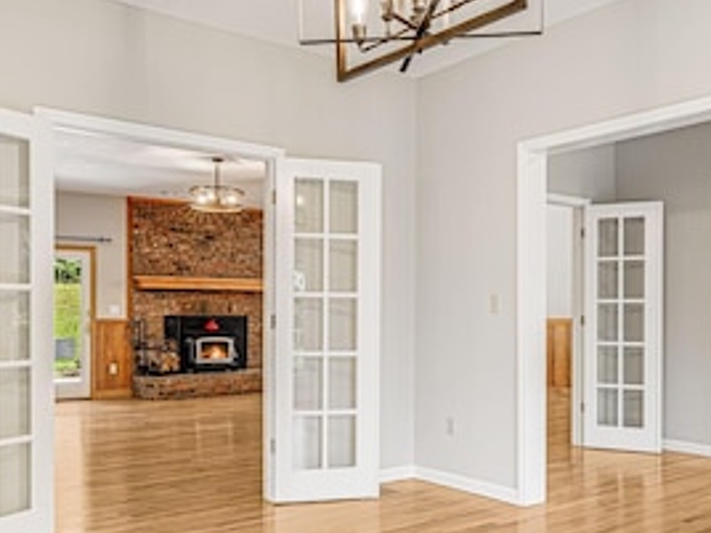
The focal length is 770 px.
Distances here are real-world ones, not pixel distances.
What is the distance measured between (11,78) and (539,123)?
2.85 m

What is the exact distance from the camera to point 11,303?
3.91m

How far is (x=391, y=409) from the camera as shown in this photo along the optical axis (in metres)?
5.36

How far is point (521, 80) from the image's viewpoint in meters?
4.79

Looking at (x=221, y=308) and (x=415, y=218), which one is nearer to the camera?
(x=415, y=218)

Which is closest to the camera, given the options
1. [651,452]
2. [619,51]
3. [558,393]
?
[619,51]

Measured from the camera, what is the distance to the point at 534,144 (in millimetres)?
4673

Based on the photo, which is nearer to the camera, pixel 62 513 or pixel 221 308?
pixel 62 513

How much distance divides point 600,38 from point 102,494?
13.6 ft

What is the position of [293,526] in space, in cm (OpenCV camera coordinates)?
(-34, 146, 426)

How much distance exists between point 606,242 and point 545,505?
118 inches

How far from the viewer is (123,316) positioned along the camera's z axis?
1104 centimetres

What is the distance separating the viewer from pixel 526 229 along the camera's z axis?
4.73 metres

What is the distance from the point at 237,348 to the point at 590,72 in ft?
27.1

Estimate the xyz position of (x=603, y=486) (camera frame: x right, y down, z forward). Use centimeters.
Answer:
(171, 151, 506)

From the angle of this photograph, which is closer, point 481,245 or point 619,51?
point 619,51

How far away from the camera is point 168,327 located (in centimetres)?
1123

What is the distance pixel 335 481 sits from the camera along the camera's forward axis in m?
4.87

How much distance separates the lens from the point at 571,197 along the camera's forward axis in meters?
6.75

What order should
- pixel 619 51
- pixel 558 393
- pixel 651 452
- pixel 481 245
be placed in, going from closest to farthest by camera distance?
1. pixel 619 51
2. pixel 481 245
3. pixel 651 452
4. pixel 558 393

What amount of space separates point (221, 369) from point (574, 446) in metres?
6.13

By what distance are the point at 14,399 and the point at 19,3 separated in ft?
6.49

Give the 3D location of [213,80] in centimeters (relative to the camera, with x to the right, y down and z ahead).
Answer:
(-82, -108, 481)
